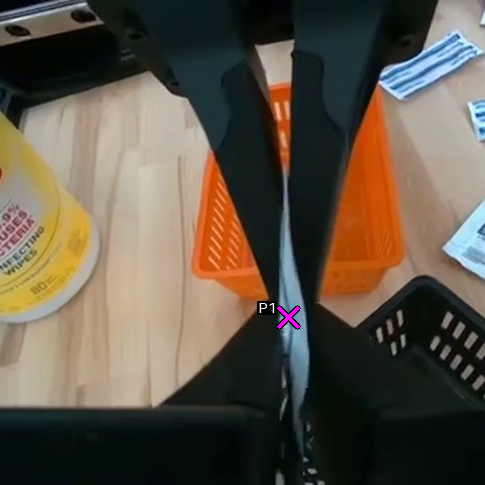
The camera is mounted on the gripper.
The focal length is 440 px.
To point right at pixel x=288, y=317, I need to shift 2 mm to the left and 11 mm up.
